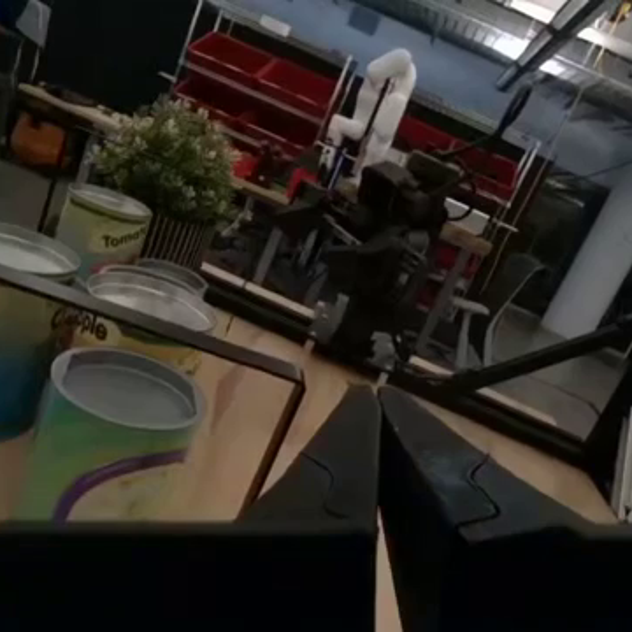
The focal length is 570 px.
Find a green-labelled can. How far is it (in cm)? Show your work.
Position in the image: (104, 218)
Endpoints: (60, 222), (139, 248)
Apparent span = sqrt((139 - 60)**2 + (248 - 222)**2) = 83 px
Real span ~ 6.4 cm
Depth = focal length * real span / apparent span = 570 * 6.4 / 83 = 44.0 cm
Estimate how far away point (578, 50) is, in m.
4.560
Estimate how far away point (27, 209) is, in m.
3.633
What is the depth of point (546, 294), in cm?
483.9
